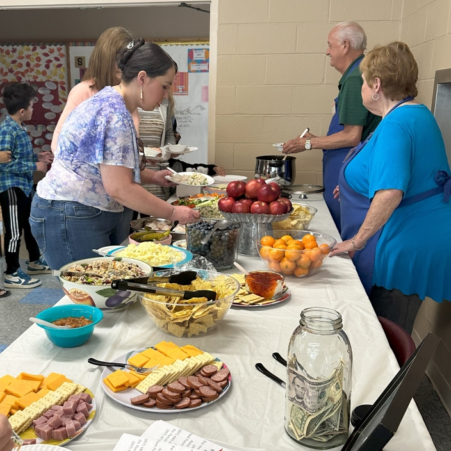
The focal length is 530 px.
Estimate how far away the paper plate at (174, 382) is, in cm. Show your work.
Endpoints: (101, 379), (230, 378)
Real span: about 25.2 cm
Span in pixels = sqrt((230 - 101)^2 + (379 - 378)^2) = 129 px
Depth = focal length * real span / span in pixels = 530 * 25.2 / 129 = 103.5 cm
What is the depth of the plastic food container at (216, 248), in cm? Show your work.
Endpoints: (186, 244), (238, 244)
Real span: about 17.5 cm
Span in pixels = 238 - 186 = 52 px
Depth = focal length * real span / span in pixels = 530 * 17.5 / 52 = 178.4 cm
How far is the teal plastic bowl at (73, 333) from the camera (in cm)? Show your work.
Endpoints: (36, 316), (100, 309)
Real span: about 15.8 cm
Span in pixels = sqrt((100 - 36)^2 + (316 - 309)^2) = 64 px
Depth = focal length * real span / span in pixels = 530 * 15.8 / 64 = 130.8 cm
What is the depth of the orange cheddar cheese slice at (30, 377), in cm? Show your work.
Endpoints: (18, 375), (44, 379)
Real span: about 5.4 cm
Span in pixels = sqrt((44 - 18)^2 + (379 - 375)^2) = 26 px
Depth = focal length * real span / span in pixels = 530 * 5.4 / 26 = 110.1 cm
